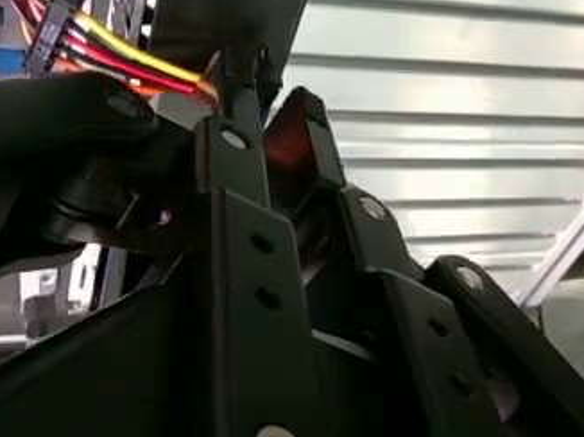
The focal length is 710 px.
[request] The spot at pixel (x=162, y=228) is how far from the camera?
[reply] 11.4 cm.
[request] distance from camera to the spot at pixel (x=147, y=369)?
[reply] 7.6 cm.
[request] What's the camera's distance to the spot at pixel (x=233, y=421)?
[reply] 6.7 cm.
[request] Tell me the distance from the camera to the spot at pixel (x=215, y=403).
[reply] 6.8 cm.
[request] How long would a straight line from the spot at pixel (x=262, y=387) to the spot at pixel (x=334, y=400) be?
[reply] 1.8 cm.
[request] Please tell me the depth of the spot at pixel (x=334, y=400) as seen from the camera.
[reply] 8.8 cm.
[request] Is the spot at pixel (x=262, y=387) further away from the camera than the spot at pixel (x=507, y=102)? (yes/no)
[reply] No.
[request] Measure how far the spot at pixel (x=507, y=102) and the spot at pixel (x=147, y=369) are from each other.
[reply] 44.4 cm.
